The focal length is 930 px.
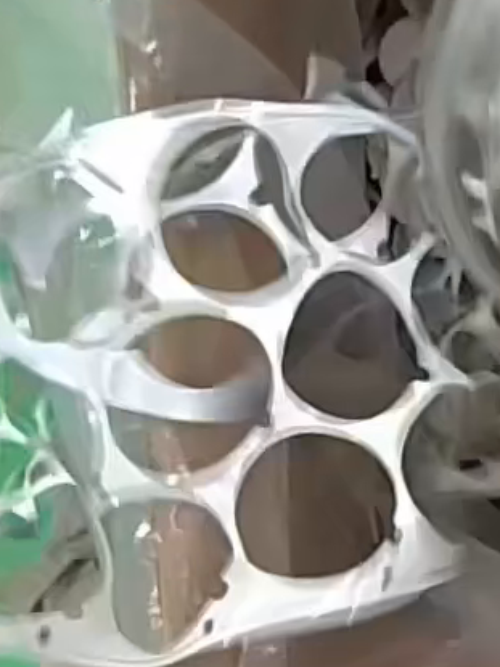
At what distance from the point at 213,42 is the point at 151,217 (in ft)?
0.244

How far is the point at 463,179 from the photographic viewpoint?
0.285 metres

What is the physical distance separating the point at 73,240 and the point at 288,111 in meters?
0.077

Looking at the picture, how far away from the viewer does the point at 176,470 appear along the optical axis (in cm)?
28.9

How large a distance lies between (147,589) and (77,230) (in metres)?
0.112

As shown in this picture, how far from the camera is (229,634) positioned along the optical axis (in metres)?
0.275

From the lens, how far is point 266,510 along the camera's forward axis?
33.5 cm

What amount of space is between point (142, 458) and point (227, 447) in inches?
1.09

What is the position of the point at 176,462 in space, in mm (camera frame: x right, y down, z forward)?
(-23, 40, 290)

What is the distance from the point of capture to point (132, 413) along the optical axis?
0.939ft

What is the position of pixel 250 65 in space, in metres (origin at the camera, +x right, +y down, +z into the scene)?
(0.001, -0.091, 0.331)

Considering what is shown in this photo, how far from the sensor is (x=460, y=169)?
285 millimetres

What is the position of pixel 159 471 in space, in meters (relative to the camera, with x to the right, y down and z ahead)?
(-0.027, 0.043, 0.287)

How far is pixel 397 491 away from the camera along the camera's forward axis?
0.288 m

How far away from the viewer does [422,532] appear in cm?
28.9

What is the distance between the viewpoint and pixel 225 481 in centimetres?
29.4
